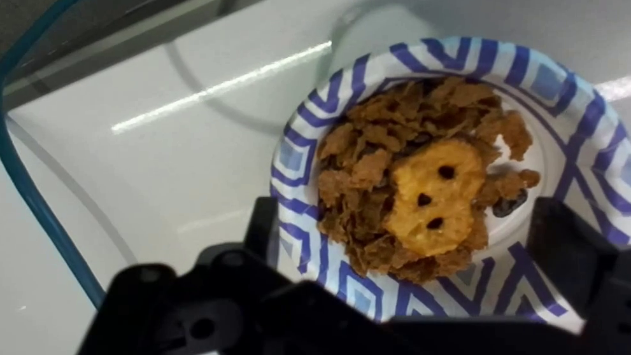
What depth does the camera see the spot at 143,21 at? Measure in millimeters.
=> 279
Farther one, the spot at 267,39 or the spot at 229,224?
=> spot at 229,224
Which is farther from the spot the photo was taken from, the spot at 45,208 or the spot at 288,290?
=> spot at 45,208
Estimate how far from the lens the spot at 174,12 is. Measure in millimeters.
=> 263
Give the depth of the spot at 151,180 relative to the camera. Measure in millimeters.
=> 273
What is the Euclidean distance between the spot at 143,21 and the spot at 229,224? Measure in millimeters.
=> 133
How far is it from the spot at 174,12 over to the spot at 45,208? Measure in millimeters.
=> 130
